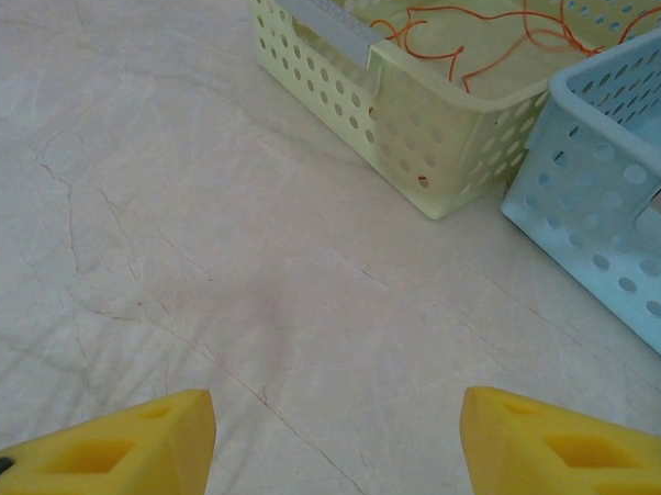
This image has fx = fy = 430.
The surface at [654, 419] and the surface at [650, 134] differ in depth, and the closer of them is the surface at [654, 419].
Along the camera's viewing axis, the surface at [354, 439] is 17.2 cm out.
The depth at the surface at [541, 356] is 19.9 cm.
In camera coordinates, the surface at [521, 156] has a depth of 24.2 cm.
